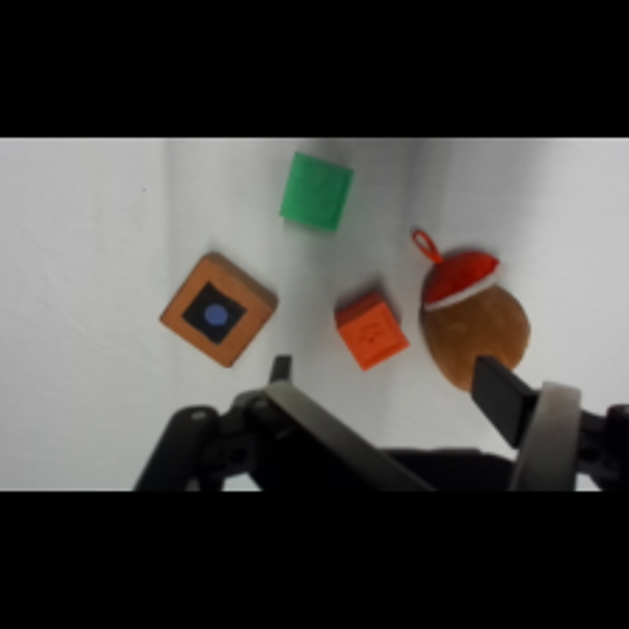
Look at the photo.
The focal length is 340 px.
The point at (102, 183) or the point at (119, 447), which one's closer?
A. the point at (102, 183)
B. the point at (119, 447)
A. the point at (102, 183)
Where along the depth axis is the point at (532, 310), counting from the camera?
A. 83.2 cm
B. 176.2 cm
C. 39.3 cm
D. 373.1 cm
C. 39.3 cm
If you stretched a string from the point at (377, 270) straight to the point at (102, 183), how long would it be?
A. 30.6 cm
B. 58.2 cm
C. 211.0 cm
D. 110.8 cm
A. 30.6 cm
